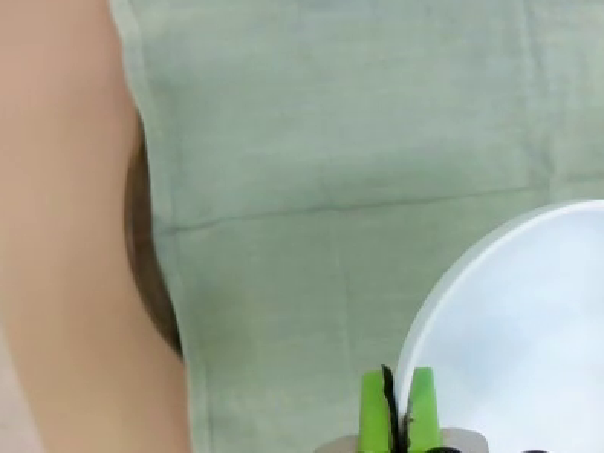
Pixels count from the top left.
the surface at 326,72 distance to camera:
25.6 centimetres
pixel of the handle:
not in view
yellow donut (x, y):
not in view
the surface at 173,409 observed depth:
28.0 centimetres
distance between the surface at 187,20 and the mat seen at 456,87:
13.4 centimetres
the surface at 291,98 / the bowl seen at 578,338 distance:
16.8 centimetres
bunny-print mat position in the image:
not in frame
